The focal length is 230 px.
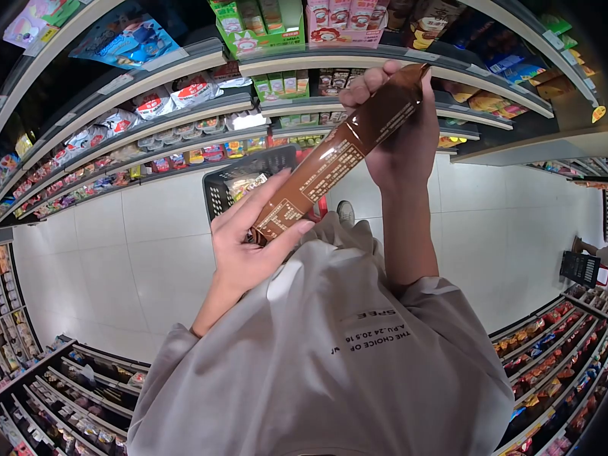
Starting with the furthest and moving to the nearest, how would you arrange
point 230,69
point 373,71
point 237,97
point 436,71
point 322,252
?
point 237,97 > point 230,69 > point 436,71 > point 322,252 > point 373,71

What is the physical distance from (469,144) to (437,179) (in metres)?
0.349

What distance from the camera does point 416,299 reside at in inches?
11.99

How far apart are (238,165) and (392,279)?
872 mm

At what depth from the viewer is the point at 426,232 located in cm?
27.0

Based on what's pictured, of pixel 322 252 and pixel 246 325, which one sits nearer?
pixel 246 325

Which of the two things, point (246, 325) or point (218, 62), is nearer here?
point (246, 325)

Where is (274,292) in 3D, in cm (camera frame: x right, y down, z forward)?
(-4.1, 9.1, 32.1)

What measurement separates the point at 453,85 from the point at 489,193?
135.7cm

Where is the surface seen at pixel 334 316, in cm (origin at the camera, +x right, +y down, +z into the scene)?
(3.7, 10.4, 26.0)

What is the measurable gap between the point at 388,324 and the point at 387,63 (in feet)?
0.846

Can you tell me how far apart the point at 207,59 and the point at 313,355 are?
21.61 inches

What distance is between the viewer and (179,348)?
11.07 inches

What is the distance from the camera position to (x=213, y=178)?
1.011 metres

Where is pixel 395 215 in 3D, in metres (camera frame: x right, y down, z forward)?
(0.104, -0.015, 0.250)

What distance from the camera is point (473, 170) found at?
1.442 m

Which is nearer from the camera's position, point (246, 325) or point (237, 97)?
point (246, 325)

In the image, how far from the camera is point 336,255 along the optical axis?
1.243 feet

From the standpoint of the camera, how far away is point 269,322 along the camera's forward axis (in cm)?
27.5

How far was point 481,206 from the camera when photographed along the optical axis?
1507 millimetres

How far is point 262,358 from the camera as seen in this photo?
0.720 feet

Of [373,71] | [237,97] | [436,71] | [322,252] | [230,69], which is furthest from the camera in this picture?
[237,97]

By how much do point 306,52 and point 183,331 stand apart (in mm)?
621
